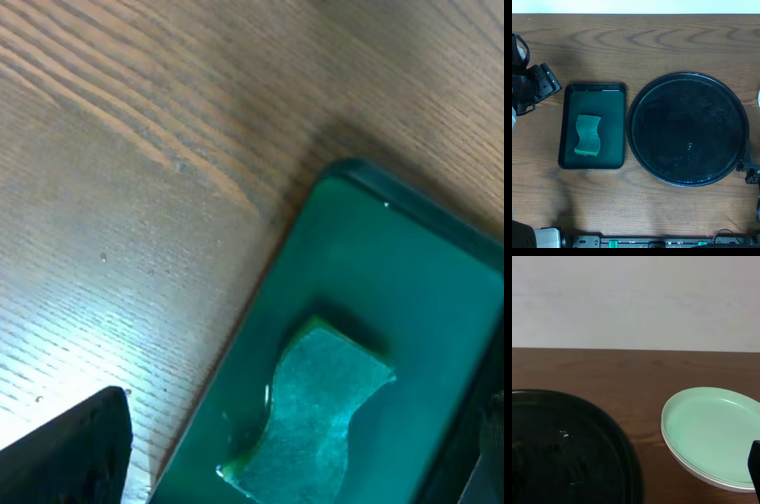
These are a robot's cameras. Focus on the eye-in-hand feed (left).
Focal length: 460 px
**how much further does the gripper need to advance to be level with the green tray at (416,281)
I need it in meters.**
Something like 0.214 m.

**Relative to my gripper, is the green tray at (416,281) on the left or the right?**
Should be right.

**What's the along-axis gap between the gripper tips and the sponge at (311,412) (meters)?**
Approximately 0.142 m.

